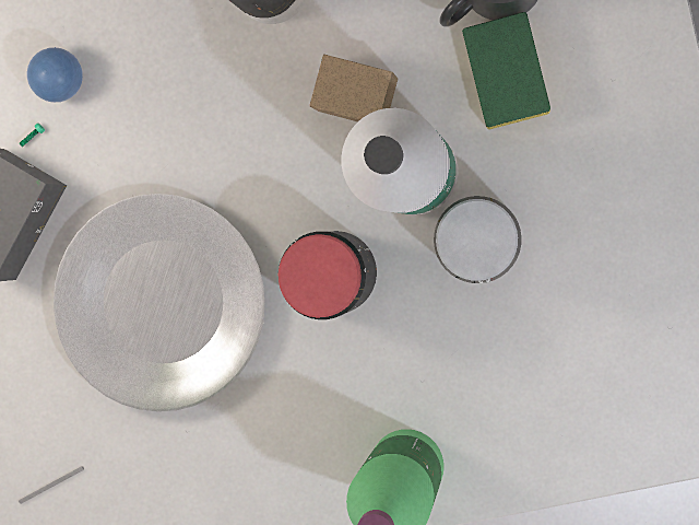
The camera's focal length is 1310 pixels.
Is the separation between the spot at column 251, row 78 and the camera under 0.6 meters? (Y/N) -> N.
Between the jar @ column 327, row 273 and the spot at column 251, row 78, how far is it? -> 0.25 meters.
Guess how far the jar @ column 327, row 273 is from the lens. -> 1.24 meters.
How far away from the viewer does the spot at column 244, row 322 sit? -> 1.36 meters.
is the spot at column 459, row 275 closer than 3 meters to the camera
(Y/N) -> Y.
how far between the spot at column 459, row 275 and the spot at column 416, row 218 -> 0.13 meters.
